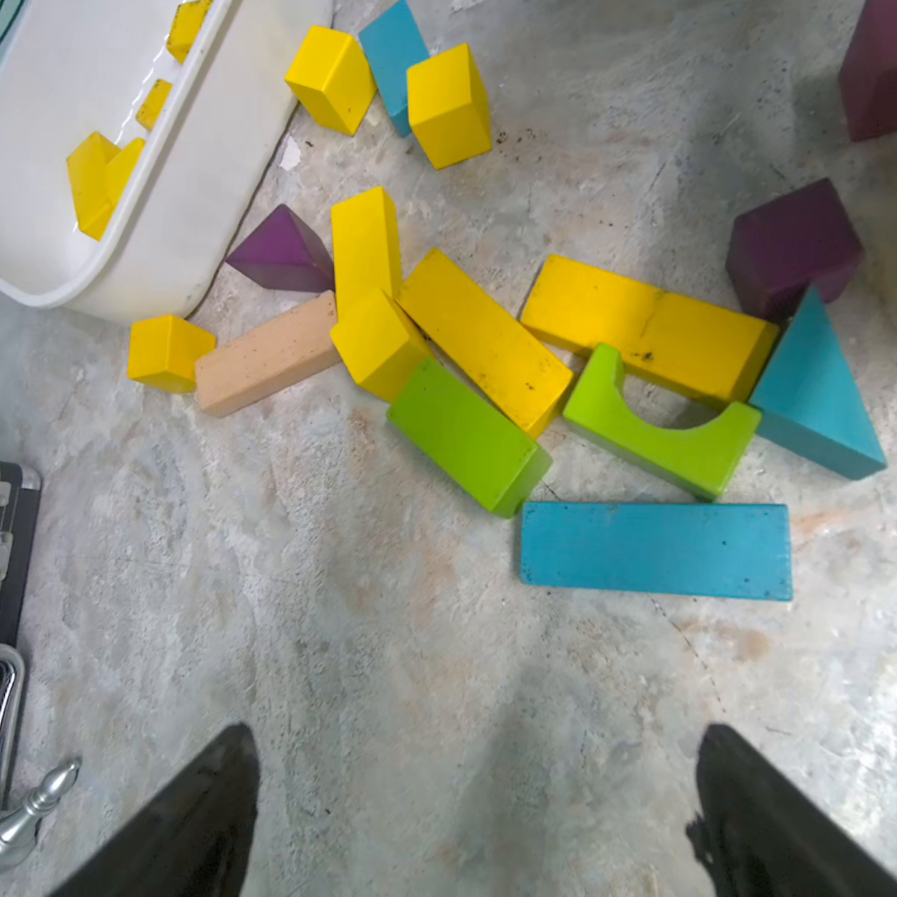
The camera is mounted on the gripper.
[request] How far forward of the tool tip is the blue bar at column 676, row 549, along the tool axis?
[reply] Estimated 7.9 centimeters.
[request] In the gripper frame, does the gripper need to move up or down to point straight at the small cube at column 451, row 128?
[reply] Move the gripper up.
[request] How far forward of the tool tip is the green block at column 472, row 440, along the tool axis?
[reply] Estimated 11.0 centimeters.
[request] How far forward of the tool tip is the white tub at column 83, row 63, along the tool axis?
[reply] Estimated 32.1 centimeters.
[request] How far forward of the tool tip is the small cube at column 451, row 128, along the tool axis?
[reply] Estimated 20.4 centimeters.
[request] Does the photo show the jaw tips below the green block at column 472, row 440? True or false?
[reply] True.
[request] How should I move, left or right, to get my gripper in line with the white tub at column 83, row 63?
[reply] Left, judging by the image.
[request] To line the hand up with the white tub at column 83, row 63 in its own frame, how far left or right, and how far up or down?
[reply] The gripper should go 24.3 centimeters to the left and 15.2 centimeters up.
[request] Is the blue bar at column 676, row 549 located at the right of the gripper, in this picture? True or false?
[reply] True.
